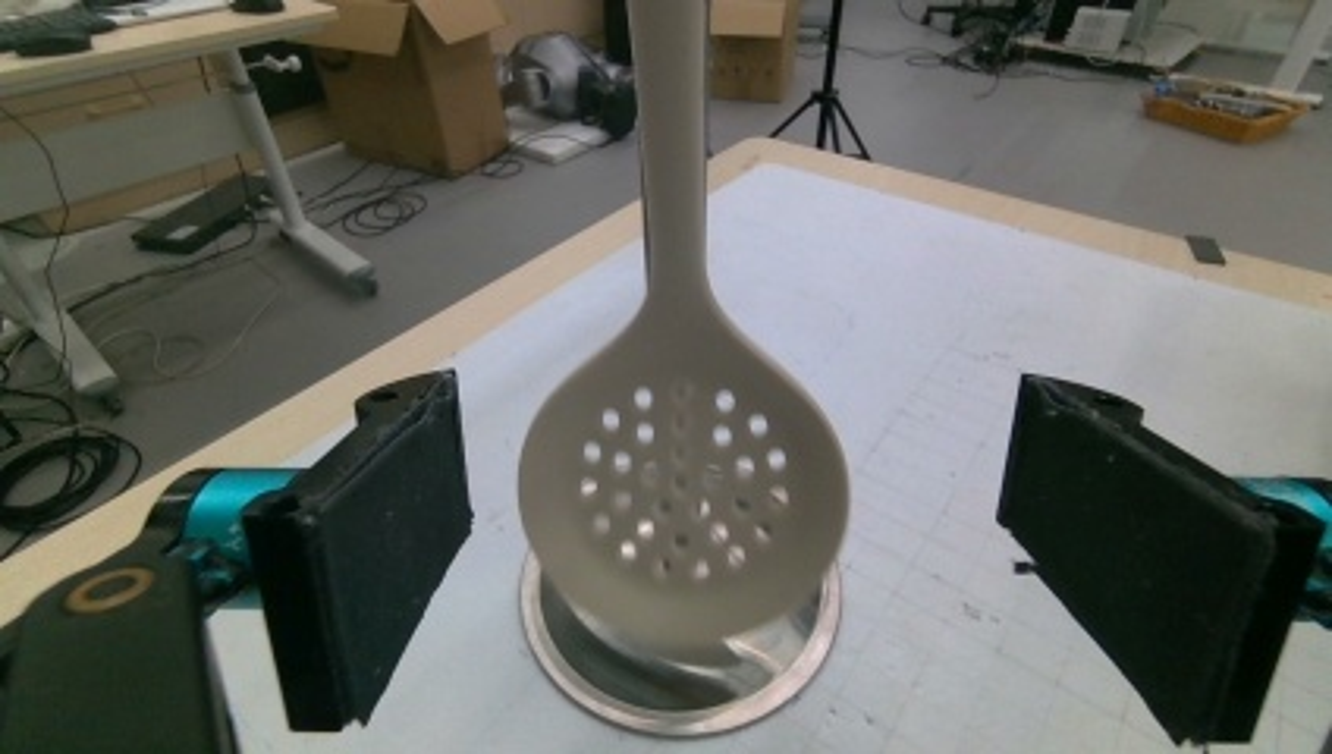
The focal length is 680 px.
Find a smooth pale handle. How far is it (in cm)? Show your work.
Location: (673, 54)
Endpoints: (643, 152), (706, 151)
Span in the image = √((706 − 643)² + (152 − 151)²) = 63 px
Real span ≈ 1.7 cm
Depth = focal length × real span ÷ span in the image = 680 × 1.7 ÷ 63 = 18.3 cm
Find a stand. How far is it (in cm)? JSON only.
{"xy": [824, 98], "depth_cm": 169.5}
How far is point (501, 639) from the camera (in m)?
0.300
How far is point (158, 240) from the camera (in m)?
1.845
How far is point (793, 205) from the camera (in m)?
0.618
